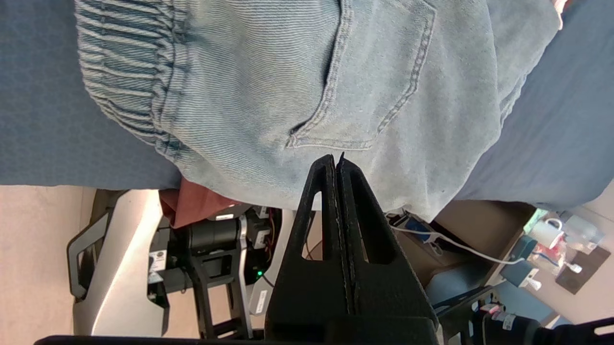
How far into the scene is the shorts @ (268, 72), counting from the camera? In millimeters, please. A rough figure will do. Don't use digits.
Answer: One hundred eighty-nine millimetres
The shorts @ (268, 72) to the spot at pixel (160, 74), how far? In millimeters, please. A rough figure will do. Don't use digits.
Answer: Sixty millimetres
The spot at pixel (500, 69): less than 200 millimetres from camera? Reply YES or NO.
Answer: NO
Camera-to-spot at pixel (490, 180) range? In millimeters, please. A rough figure will do. Don't use digits.
Answer: Six hundred six millimetres
How much extra depth does the spot at pixel (536, 177) have over the spot at pixel (214, 162)? In millimeters, please. A rough figure will do. Don't use digits.
Answer: Five hundred nineteen millimetres
I need to know which is nearer the camera, the spot at pixel (507, 286) or the spot at pixel (160, 74).
Answer: The spot at pixel (160, 74)
What's the distance from my viewpoint to the spot at pixel (39, 215)? In millimeters, please. A rough figure will do. Don't use digits.
Answer: Seven hundred eighty-three millimetres
